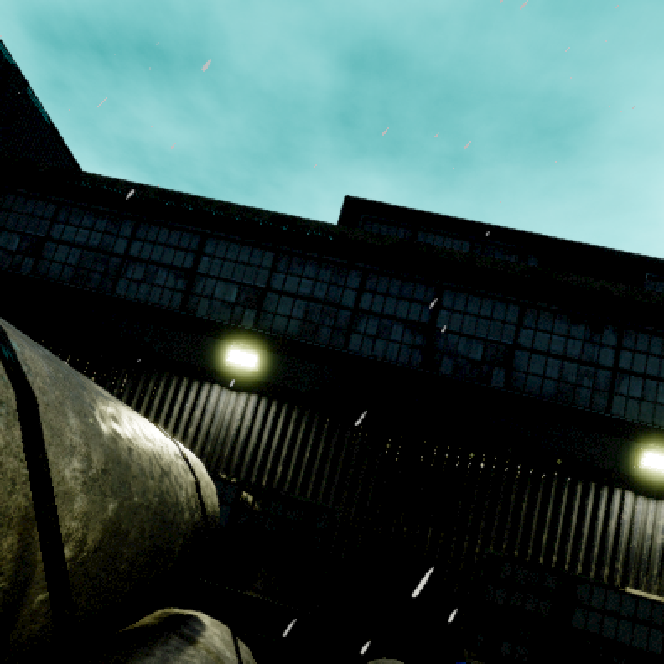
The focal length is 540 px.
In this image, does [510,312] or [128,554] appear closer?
[128,554]

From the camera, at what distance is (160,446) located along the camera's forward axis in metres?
3.94

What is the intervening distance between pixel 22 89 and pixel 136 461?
20398 millimetres

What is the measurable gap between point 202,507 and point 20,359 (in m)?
2.96

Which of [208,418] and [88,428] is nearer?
[88,428]

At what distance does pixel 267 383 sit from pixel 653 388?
561 centimetres

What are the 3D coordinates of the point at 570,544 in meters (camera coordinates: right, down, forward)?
(3.20, 2.93, 7.40)

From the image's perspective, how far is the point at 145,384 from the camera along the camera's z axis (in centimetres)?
790

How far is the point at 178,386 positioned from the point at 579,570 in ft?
20.2

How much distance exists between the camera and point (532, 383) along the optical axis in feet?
27.4

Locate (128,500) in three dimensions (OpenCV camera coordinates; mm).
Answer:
(-1117, 924, 2718)

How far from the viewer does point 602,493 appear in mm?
7673

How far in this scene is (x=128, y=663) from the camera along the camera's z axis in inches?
124

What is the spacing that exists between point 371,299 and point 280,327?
1487mm

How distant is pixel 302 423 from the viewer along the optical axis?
7.81 m

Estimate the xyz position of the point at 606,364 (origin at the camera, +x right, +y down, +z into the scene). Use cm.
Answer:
(397, 57, 851)

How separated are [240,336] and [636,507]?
6.06 metres

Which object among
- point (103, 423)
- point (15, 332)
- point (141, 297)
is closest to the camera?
point (15, 332)

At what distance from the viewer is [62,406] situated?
222 centimetres

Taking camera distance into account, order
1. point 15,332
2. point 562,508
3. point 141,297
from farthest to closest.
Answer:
1. point 141,297
2. point 562,508
3. point 15,332

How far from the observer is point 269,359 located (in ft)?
26.7

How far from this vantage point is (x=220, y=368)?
8052 mm

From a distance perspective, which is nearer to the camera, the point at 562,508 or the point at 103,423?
the point at 103,423
